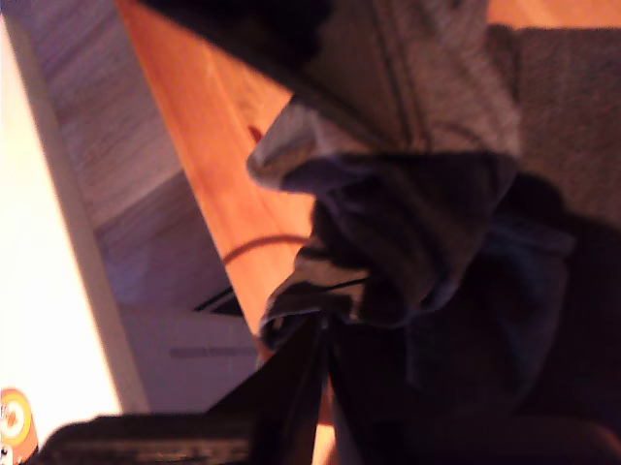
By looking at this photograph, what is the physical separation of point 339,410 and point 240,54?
85 mm

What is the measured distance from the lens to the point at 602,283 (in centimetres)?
14.9

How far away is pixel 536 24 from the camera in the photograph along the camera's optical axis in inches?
7.37

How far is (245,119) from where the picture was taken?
0.762 ft

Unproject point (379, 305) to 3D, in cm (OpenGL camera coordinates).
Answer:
(1.8, -2.1, -12.6)

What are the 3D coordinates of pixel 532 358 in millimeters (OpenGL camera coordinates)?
(74, -44, -153)

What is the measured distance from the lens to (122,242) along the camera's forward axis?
1.247 m

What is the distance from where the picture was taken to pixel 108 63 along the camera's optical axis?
4.542 ft

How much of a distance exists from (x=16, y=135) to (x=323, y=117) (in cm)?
24.8

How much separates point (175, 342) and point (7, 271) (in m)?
0.229

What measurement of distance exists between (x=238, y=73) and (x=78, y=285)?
0.145 metres

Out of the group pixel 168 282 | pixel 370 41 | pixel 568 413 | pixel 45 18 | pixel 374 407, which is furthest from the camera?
pixel 45 18

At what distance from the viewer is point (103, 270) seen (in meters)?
0.256

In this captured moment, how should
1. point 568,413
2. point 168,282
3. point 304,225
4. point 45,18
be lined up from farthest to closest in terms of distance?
point 45,18, point 168,282, point 304,225, point 568,413

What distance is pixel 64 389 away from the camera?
0.229 metres

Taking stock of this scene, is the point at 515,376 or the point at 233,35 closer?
the point at 233,35

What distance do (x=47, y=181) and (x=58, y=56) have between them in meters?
1.509

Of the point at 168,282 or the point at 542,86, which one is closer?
the point at 542,86

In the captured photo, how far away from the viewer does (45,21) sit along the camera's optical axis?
60.63 inches

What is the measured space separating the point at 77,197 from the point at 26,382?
10.9 centimetres

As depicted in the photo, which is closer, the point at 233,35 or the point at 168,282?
the point at 233,35

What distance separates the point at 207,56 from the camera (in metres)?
0.249

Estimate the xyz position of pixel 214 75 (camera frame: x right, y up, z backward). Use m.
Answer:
(-0.056, 0.087, -0.244)
